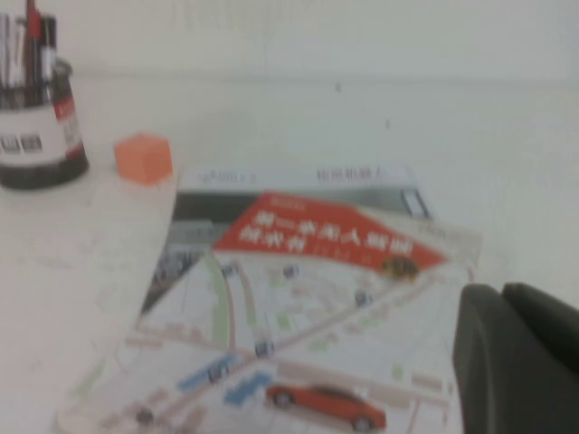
**Question:** Can you tell how far the spot at pixel (509, 74) is from the camera, in cm?
**Answer:** Approximately 77 centimeters.

**Question:** What's the distance from my viewpoint to the spot at pixel (407, 255), in cm?
**Answer:** Approximately 39 centimeters.

**Question:** Please report the distance between the lens and the spot at pixel (185, 16). Use cm.
**Answer:** Approximately 75 centimeters.

